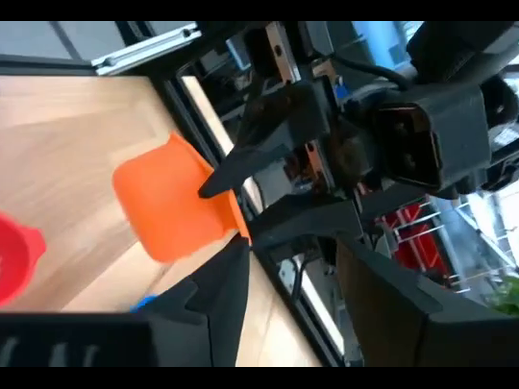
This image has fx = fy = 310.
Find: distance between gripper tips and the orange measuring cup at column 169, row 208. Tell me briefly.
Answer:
Looks like 2.8 inches.
